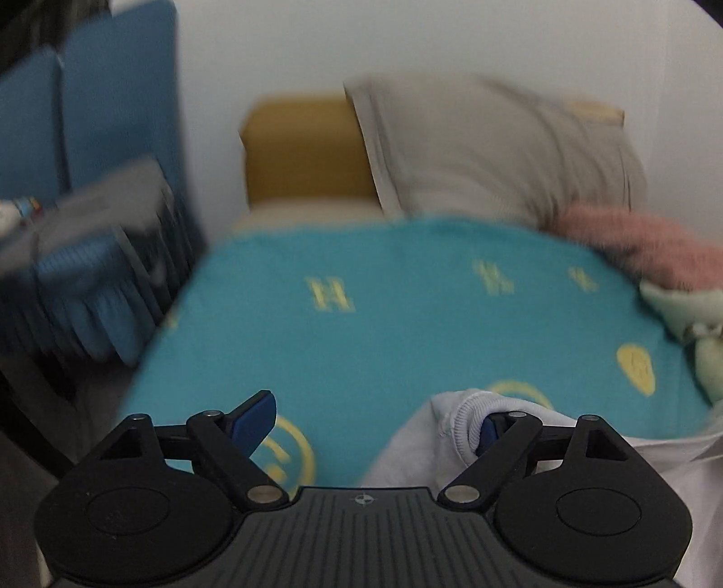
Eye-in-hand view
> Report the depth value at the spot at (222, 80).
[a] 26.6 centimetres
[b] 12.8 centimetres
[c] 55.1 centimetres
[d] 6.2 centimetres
[c]
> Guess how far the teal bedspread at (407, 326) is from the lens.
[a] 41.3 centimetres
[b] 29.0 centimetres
[b]
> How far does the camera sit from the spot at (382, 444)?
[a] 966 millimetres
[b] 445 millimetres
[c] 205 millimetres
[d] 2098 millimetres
[c]
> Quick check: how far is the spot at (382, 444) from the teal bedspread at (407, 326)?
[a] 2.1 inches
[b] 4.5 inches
[b]
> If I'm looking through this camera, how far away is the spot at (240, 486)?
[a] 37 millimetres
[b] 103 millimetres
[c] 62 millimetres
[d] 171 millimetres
[c]
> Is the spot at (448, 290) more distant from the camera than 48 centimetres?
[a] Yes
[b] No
[b]
